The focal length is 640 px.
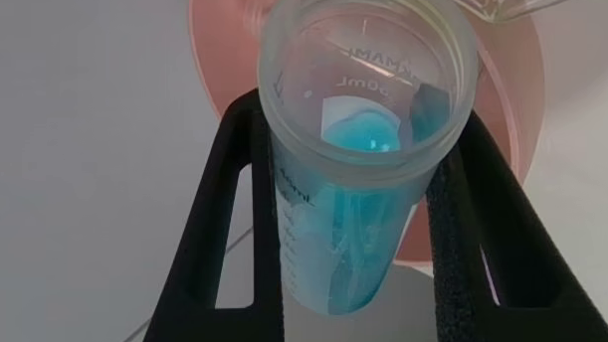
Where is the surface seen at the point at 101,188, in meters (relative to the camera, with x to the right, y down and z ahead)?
(-0.108, 0.009, 0.341)

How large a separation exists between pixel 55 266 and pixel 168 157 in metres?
0.086

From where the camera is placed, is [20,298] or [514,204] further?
[20,298]

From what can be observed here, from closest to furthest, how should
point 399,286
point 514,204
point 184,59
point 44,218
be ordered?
point 514,204 → point 44,218 → point 184,59 → point 399,286

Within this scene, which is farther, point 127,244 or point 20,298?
point 127,244

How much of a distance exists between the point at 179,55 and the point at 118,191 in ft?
0.270

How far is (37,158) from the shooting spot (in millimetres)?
306

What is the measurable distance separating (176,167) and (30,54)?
0.118 meters

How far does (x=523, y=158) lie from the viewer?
20.0 centimetres

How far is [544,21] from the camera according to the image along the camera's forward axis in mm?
247

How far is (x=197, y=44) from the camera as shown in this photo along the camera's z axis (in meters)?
0.272

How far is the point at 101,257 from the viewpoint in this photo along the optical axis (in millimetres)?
357

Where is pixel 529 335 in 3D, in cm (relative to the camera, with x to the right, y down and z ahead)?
(2.6, 1.9, 7.5)

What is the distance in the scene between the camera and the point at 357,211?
116 mm

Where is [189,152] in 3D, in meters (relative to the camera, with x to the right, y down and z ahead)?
(-0.069, -0.011, 0.384)

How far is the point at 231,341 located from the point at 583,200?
24.9cm

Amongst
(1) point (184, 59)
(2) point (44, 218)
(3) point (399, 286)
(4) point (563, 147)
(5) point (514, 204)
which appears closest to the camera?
(5) point (514, 204)

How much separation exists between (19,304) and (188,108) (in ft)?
0.450

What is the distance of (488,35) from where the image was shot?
183 millimetres

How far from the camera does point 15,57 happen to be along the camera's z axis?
0.922 feet

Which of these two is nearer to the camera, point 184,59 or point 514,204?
point 514,204

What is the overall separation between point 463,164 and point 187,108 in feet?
0.929

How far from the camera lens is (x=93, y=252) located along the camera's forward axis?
1.153ft
